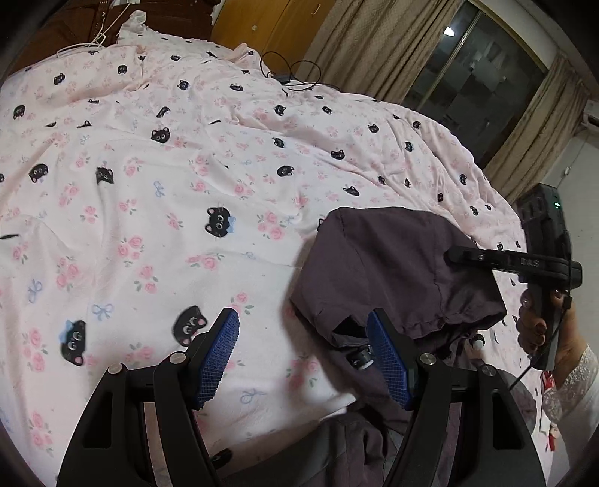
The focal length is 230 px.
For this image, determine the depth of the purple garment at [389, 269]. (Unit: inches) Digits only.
8.3
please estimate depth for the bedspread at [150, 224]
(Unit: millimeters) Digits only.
169
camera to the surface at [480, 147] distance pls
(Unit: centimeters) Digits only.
139.9
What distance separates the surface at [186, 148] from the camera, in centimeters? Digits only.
25.6
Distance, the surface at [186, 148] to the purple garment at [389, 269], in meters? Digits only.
0.286
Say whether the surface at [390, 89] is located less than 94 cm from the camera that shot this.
No.
